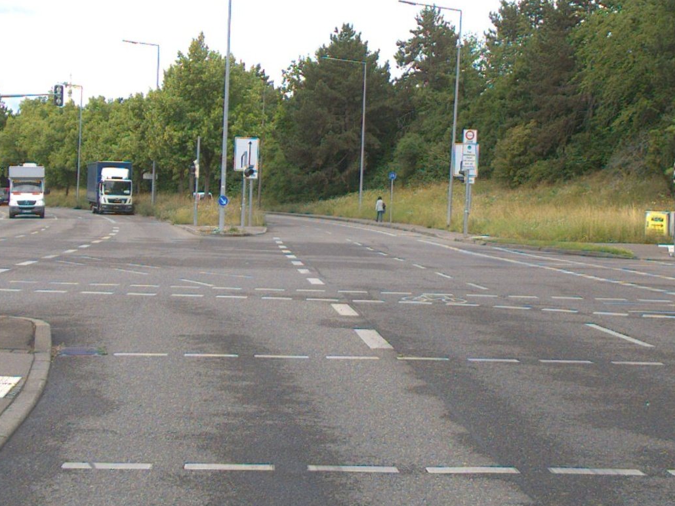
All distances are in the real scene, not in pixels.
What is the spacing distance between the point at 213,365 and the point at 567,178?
6321cm

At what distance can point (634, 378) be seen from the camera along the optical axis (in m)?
9.36

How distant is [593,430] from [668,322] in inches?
281

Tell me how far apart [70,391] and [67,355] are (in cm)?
184

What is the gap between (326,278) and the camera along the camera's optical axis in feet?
68.3

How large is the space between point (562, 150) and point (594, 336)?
197ft

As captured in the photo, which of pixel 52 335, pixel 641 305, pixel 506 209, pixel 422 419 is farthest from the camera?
pixel 506 209

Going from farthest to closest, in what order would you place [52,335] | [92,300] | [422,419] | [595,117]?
1. [595,117]
2. [92,300]
3. [52,335]
4. [422,419]

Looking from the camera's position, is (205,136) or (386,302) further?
(205,136)

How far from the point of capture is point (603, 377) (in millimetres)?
9364

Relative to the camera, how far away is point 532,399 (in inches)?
325

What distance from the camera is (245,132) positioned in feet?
201

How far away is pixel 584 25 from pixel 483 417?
58357 mm

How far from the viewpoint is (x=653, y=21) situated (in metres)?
64.8

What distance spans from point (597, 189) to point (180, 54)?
2536 centimetres

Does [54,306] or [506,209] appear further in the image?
[506,209]

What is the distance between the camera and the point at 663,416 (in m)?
7.81

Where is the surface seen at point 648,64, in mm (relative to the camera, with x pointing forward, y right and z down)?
(58501, 16958, -9826)

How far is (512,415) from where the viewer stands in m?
7.74

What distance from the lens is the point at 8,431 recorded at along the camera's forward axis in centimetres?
656

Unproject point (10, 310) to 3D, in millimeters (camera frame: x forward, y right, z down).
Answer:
(13374, -4175, 700)

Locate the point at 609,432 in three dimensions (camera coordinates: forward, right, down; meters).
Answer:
(7.15, 1.78, 1.12)

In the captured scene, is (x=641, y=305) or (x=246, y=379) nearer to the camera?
(x=246, y=379)
